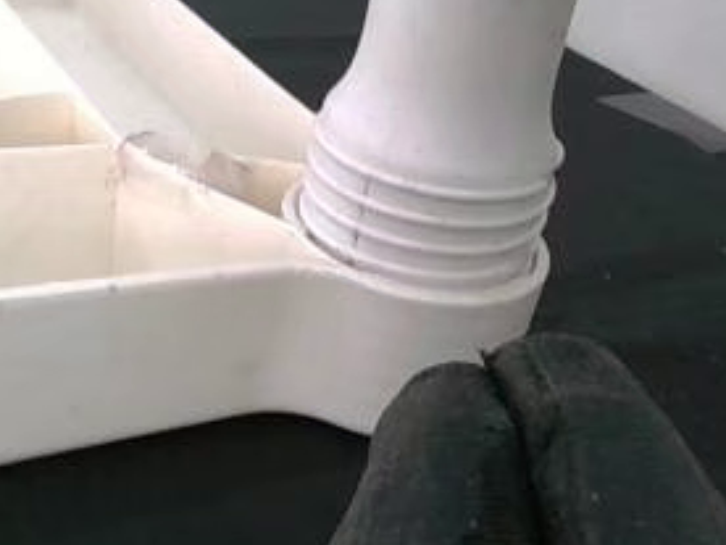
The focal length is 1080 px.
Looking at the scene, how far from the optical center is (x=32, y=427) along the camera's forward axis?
0.726 feet

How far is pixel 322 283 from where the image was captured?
0.765 feet

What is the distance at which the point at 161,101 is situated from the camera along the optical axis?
378 millimetres

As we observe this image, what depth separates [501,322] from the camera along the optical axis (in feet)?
0.773

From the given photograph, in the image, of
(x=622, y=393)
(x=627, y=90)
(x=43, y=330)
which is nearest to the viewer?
(x=622, y=393)

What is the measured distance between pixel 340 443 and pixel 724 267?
181mm

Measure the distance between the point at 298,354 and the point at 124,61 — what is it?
0.665 ft

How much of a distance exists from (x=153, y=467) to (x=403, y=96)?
92 mm

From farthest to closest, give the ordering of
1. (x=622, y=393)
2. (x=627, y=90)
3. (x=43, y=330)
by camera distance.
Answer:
(x=627, y=90), (x=43, y=330), (x=622, y=393)

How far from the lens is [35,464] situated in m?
0.219

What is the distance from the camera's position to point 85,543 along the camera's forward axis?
20.5cm

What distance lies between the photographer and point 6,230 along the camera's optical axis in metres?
0.249

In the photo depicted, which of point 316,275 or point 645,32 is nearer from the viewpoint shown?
point 316,275

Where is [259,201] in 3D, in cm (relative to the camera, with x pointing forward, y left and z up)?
(25.6, 2.4, 1.6)

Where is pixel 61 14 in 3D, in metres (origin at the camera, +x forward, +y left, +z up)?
(0.434, 0.119, 0.101)

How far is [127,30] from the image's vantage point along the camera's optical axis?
40.1cm

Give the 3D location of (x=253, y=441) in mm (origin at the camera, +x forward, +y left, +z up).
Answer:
(237, 24, -37)

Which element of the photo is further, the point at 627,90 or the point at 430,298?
the point at 627,90

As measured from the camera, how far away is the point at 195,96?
1.165 feet

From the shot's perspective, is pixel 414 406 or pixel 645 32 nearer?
pixel 414 406

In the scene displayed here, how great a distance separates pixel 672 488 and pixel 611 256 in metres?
0.293

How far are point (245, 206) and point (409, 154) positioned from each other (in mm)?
42

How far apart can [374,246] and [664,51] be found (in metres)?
0.316
